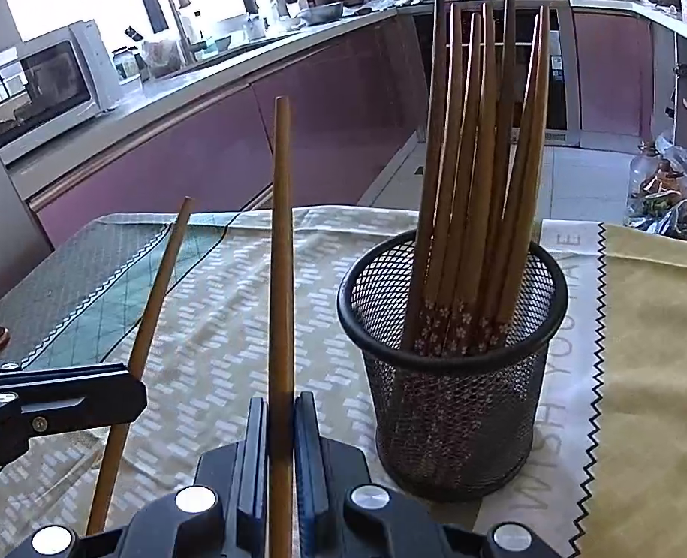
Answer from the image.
### What's farther from the viewpoint: the surface at (383, 535) or the surface at (426, 100)?
The surface at (426, 100) is further.

### please estimate depth for the surface at (266, 12)
No need to be exact.
About 212 centimetres.

### Distance from the surface at (383, 535) to the surface at (63, 2)? No need to be exact.
Just about 180 centimetres.

